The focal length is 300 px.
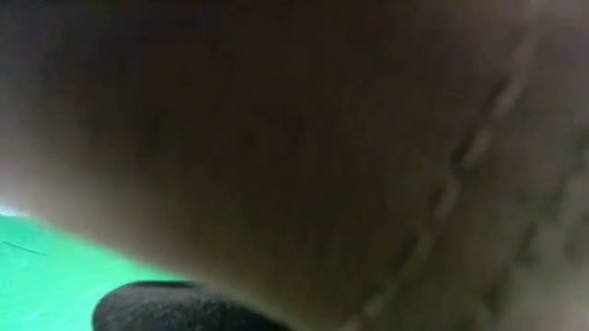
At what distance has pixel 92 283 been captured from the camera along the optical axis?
0.442 feet

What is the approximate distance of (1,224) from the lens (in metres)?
0.113

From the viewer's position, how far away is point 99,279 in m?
0.136

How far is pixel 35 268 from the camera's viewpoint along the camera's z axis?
0.122 m

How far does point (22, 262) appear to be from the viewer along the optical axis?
0.119m

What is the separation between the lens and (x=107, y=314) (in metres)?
0.038

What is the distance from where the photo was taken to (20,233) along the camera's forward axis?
0.117 metres

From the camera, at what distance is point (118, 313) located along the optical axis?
37 mm

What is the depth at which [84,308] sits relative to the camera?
0.440ft
